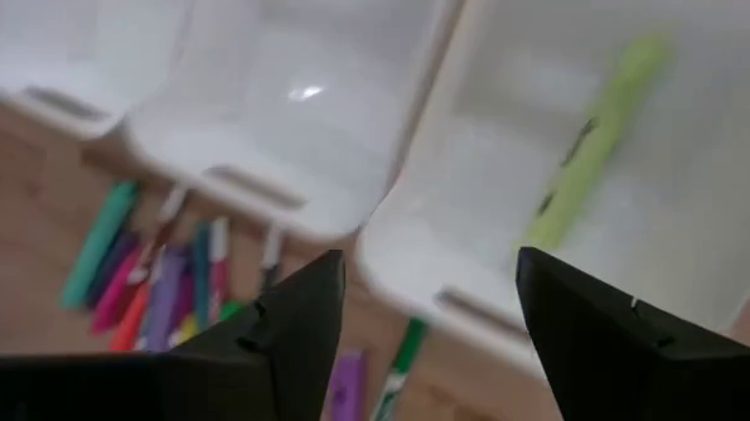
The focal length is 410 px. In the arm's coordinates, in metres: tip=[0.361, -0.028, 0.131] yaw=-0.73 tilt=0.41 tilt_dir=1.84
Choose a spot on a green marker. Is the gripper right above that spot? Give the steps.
Green marker: pixel (416, 328)
Spot straight below the gripper: (498, 195)
Error right in the image ≈ -0.047 m
Error up in the image ≈ -0.088 m
Image right, in the arm's axes = (cos(yaw), sin(yaw)) = (cos(-0.73), sin(-0.73)) = (0.745, -0.667)
Image up, in the arm's axes = (-sin(yaw), cos(yaw)) = (0.667, 0.745)
Move = error right × image right + error up × image up = -0.047 × (0.745, -0.667) + (-0.088) × (0.667, 0.745) = (-0.094, -0.034) m
New position = tip + move = (0.361, -0.028) + (-0.094, -0.034) = (0.267, -0.062) m
Length of the move = √((-0.094)² + (-0.034)²) = 0.100 m
Lined up (within 0.02 m)? 0.100 ≥ 0.02, so no
